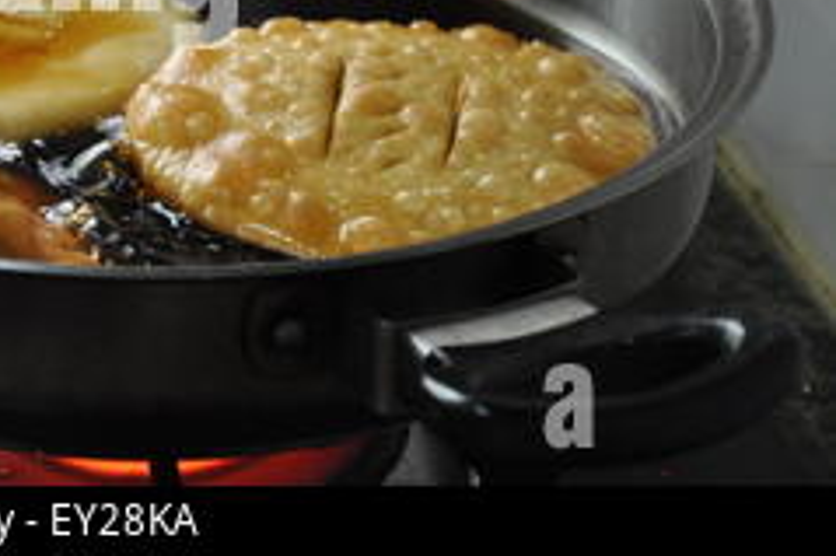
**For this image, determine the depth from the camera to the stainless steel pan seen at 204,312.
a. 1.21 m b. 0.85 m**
b.

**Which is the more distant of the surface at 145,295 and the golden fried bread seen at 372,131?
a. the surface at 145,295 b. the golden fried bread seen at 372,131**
b.

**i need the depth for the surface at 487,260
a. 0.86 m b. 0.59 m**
a.

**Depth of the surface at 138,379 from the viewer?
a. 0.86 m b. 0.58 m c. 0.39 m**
a.

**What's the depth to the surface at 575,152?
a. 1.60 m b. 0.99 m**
b.

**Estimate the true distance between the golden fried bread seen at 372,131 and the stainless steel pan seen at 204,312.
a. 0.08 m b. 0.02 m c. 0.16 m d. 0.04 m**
c.

